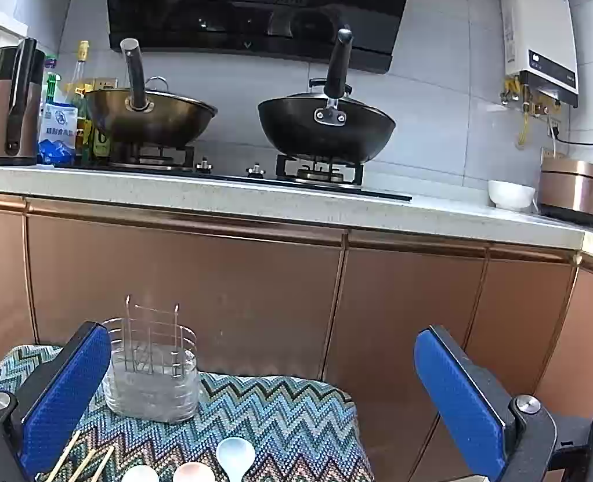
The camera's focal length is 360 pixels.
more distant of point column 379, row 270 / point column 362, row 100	point column 362, row 100
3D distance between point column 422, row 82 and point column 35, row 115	1137 millimeters
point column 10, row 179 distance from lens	477 millimeters
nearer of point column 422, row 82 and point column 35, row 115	point column 35, row 115
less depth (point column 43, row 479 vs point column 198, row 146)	point column 43, row 479
